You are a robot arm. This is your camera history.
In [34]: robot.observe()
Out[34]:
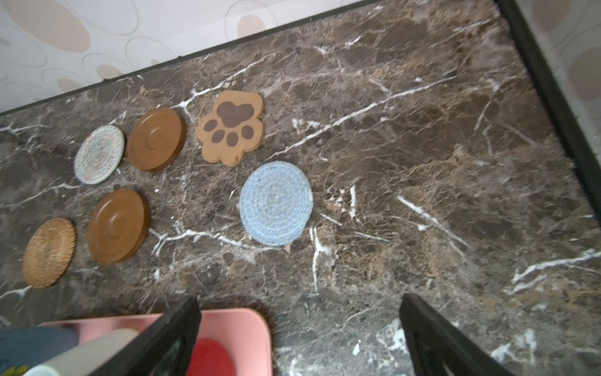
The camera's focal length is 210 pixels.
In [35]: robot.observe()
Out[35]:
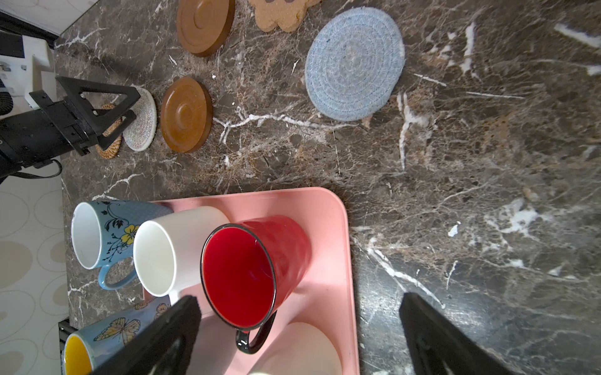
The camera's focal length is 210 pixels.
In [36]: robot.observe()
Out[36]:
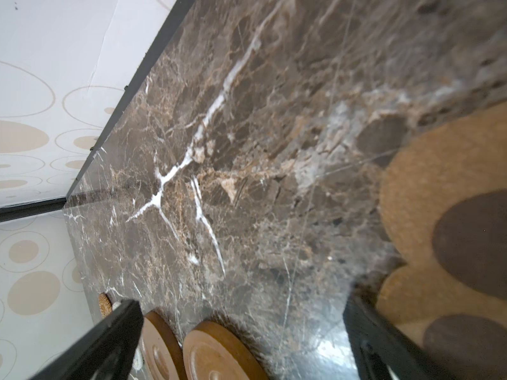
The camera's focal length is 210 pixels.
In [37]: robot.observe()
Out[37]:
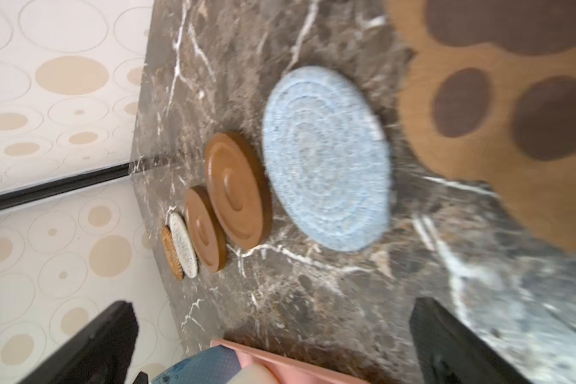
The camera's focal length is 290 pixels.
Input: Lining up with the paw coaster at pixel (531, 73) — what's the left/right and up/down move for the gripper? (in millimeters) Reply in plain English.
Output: To point right at the paw coaster at pixel (531, 73), I need to shift 82 mm right and 67 mm up.
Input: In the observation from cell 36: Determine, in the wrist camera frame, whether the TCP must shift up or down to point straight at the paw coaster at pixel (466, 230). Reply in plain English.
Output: For pointing at the paw coaster at pixel (466, 230), the required shift in the wrist image is up.
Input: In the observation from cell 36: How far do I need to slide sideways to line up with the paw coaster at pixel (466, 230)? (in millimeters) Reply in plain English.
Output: With respect to the gripper tips, the lateral displacement of the paw coaster at pixel (466, 230) is 72 mm right.
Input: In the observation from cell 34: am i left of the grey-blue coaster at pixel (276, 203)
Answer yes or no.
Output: no
